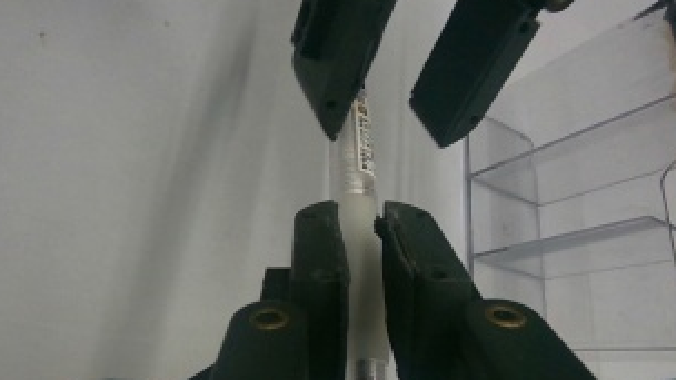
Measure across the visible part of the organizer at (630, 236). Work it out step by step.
Actual span ≈ 12.1 cm
Edge pixels: (628, 21), (628, 350)
Span in the image = 350 - 21 = 329 px
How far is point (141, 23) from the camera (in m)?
0.17
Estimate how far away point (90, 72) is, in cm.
15.8
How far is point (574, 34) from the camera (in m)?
0.35
